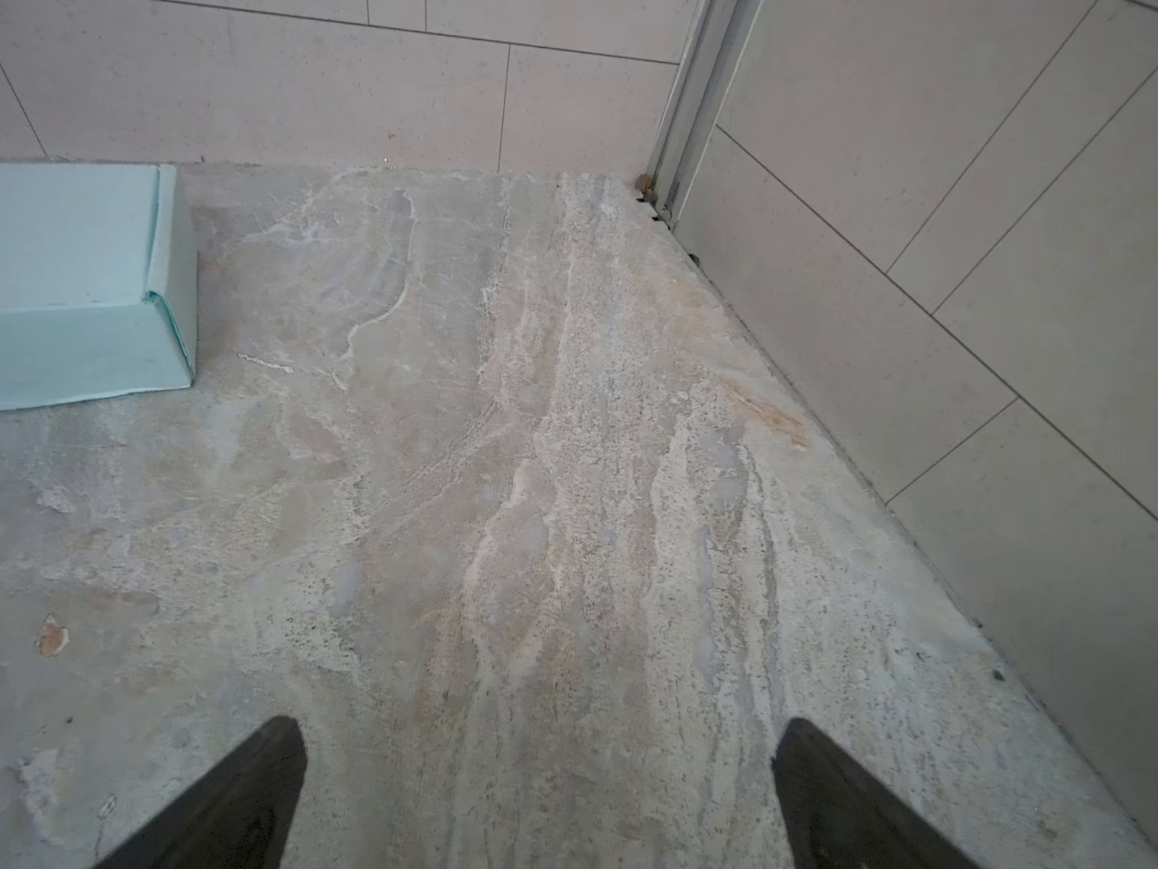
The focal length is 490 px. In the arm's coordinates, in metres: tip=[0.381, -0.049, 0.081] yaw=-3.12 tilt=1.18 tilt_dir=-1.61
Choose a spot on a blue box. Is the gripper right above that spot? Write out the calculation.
Blue box: pixel (9, 295)
Going straight down, the gripper lands at: (489, 809)
Gap right in the image ~ -0.190 m
Gap up in the image ~ 0.144 m
Image right, in the arm's axes = (cos(yaw), sin(yaw)) = (cos(-3.12), sin(-3.12)) = (-1.000, -0.022)
Image up, in the arm's axes = (-sin(yaw), cos(yaw)) = (0.022, -1.000)
Move = gap right * image right + gap up * image up = -0.190 * (-1.000, -0.022) + 0.144 * (0.022, -1.000) = (0.193, -0.140) m
Goal = tip + move = (0.381, -0.049) + (0.193, -0.140) = (0.574, -0.189) m
Distance to move = sqrt(0.193**2 + (-0.140)**2) = 0.238 m
Lined up (within 0.02 m)? 0.238 >= 0.02, so no
